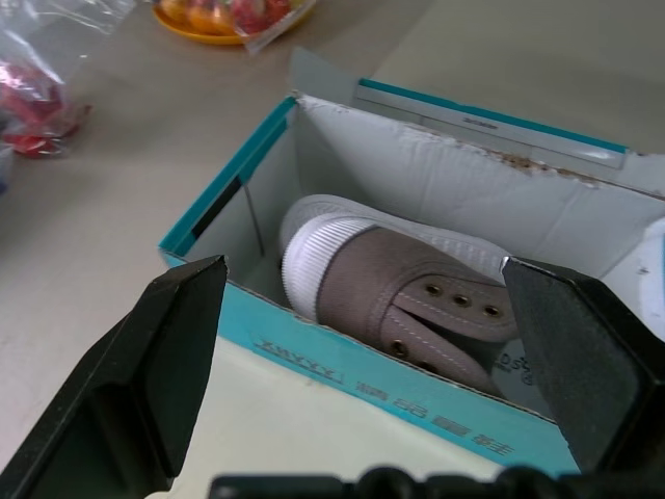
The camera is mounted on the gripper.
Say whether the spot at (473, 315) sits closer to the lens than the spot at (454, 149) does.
Yes.
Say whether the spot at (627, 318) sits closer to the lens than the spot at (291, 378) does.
Yes.
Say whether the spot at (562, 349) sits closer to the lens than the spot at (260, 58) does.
Yes.
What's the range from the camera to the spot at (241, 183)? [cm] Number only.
21.1
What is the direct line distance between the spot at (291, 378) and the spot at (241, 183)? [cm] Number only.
10.5
